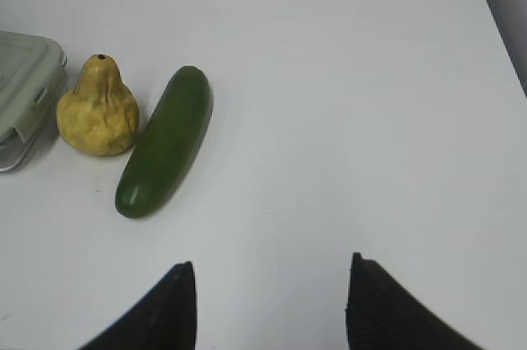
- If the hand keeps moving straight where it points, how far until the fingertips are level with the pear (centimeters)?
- 27.7 cm.
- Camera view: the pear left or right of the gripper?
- Left.
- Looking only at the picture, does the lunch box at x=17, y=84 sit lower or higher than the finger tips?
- Higher.
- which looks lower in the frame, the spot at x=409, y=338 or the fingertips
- The spot at x=409, y=338.
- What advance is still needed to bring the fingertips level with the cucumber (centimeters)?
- 27.3 cm.
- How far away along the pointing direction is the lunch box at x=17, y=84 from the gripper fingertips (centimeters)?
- 29.5 cm.
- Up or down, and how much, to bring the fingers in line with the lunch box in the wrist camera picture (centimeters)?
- Up: 0.5 cm.
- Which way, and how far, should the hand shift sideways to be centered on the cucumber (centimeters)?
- Left: 9.0 cm.
